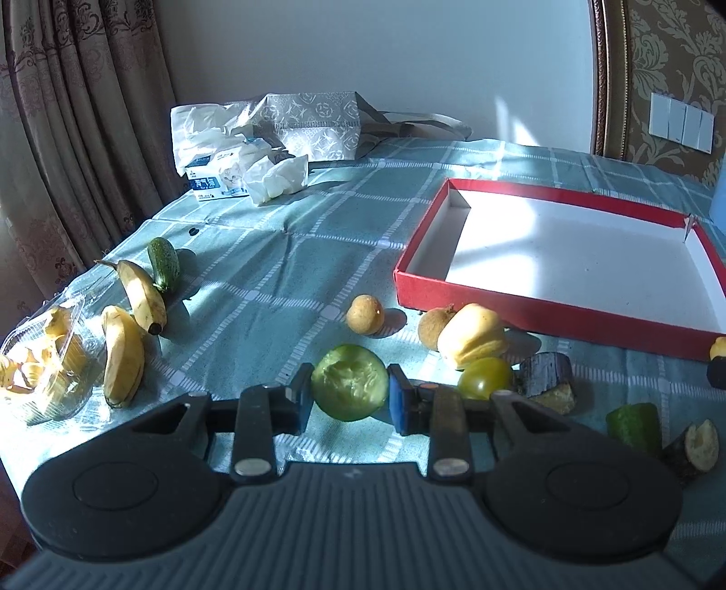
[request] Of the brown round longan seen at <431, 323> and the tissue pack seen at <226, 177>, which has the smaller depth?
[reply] The brown round longan is nearer.
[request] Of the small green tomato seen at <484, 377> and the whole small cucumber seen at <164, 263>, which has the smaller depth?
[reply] The small green tomato is nearer.
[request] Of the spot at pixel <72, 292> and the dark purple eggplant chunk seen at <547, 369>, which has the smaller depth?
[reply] The dark purple eggplant chunk seen at <547, 369> is nearer.
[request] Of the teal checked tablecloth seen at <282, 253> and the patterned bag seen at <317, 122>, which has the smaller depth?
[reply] The teal checked tablecloth is nearer.
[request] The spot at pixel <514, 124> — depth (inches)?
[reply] Estimated at 25.2 in.
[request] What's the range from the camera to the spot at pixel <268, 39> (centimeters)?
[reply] Around 72.5 cm.
